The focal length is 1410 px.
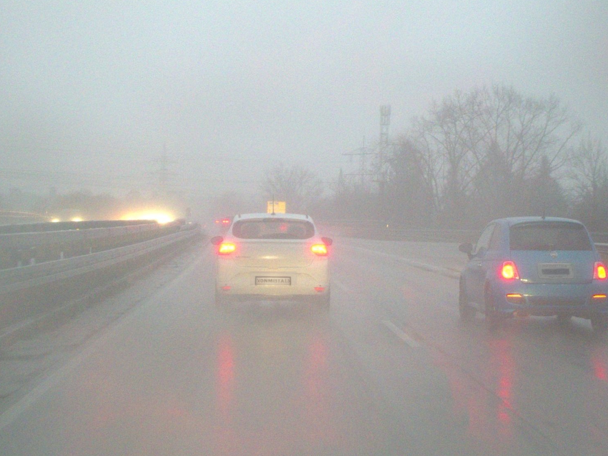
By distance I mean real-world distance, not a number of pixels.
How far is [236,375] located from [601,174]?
19.2 feet

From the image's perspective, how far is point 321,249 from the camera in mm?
19743

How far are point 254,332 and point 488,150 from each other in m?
4.57

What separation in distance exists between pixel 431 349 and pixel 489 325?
0.76 meters

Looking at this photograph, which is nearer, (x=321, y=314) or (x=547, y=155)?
(x=547, y=155)

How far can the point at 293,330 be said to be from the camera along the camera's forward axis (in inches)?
770

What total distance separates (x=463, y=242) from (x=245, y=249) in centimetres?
379

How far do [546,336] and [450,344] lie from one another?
3.82 ft

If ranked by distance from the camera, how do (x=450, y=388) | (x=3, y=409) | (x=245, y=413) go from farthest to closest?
(x=245, y=413) → (x=450, y=388) → (x=3, y=409)

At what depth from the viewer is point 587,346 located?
17.0 metres

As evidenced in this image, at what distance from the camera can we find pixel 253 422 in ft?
64.0

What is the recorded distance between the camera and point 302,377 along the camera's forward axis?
19.5 m

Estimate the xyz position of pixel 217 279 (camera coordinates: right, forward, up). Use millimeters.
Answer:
(-1206, 19586, -719)

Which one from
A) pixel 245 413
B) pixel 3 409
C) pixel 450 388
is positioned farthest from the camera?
pixel 245 413

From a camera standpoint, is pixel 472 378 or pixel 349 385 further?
pixel 349 385

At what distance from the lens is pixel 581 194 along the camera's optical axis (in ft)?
55.8

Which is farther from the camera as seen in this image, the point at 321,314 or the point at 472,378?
the point at 321,314

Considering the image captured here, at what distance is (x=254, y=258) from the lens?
64.6 feet

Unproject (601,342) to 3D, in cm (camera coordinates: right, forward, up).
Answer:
(358, 1695, -137)

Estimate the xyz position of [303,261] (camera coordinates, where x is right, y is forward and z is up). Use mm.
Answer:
(-4, 19664, -466)

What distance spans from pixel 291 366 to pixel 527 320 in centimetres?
395

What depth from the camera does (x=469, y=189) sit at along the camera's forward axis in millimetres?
17141

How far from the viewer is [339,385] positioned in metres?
19.6
